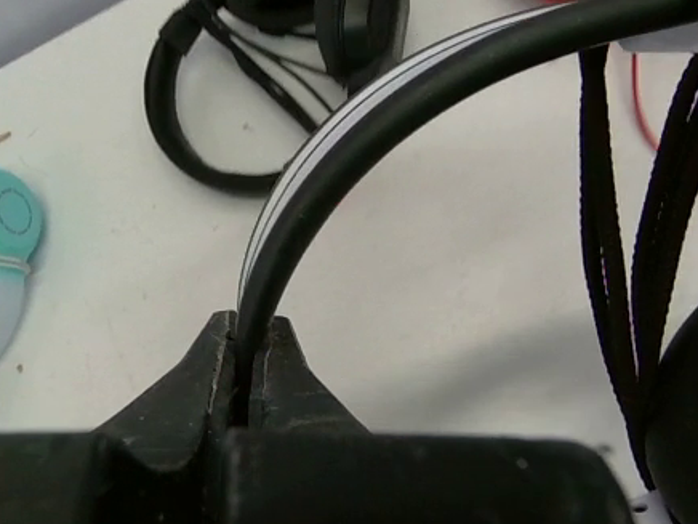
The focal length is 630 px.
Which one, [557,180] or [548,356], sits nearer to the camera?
[548,356]

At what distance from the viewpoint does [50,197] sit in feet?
1.55

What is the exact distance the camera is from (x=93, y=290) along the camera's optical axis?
1.445ft

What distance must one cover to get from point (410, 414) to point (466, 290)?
7.9cm

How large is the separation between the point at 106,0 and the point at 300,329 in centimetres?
34.1

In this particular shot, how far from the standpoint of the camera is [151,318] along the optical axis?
1.389 ft

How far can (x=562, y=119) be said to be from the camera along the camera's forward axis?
395 mm

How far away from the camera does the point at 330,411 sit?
88 millimetres

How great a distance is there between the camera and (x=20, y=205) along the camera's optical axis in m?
0.43

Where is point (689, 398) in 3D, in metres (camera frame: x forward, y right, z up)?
(0.166, 0.084, -0.034)

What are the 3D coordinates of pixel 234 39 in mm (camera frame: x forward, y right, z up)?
(455, -84, 164)

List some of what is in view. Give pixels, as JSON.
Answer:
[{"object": "black-and-white headband", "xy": [417, 61]}]

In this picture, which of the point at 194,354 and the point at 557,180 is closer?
the point at 194,354

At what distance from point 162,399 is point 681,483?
0.448ft

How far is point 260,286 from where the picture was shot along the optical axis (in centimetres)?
11.4

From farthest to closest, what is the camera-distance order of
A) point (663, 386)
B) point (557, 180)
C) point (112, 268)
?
1. point (112, 268)
2. point (557, 180)
3. point (663, 386)

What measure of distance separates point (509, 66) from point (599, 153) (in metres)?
0.07

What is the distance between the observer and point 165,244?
1.431ft
